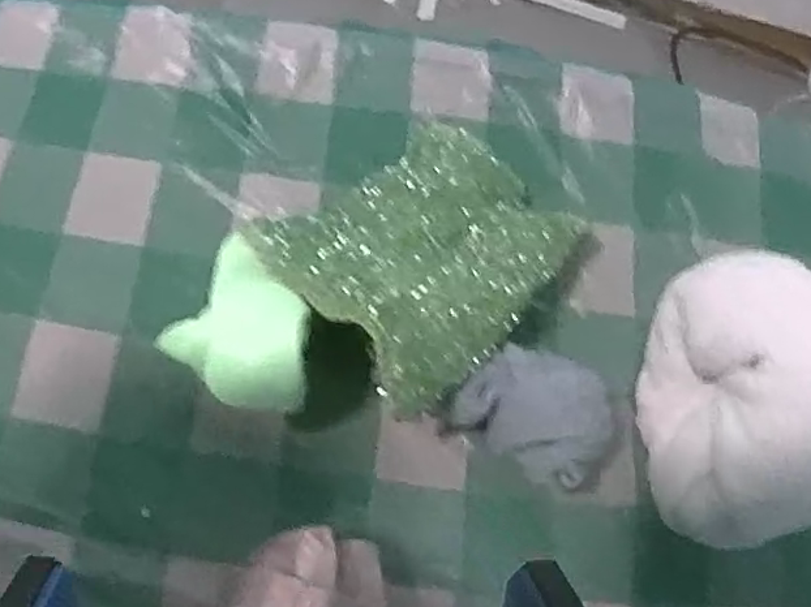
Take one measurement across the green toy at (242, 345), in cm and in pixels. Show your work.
Physical span ≈ 3.6 cm
Opposite edges: (207, 387), (291, 289)
Span in pixels = sqrt((291 - 207)^2 + (387 - 289)^2) = 129 px
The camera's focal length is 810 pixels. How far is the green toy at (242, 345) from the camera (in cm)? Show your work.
Distance from the camera = focal length * physical span / span in pixels = 810 * 3.6 / 129 = 22.6 cm
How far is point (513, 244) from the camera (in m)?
0.26
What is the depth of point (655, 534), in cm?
24.6
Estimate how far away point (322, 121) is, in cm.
29.1
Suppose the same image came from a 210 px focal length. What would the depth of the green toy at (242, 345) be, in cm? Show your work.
Distance from the camera = focal length * physical span / span in pixels = 210 * 3.6 / 129 = 5.9 cm
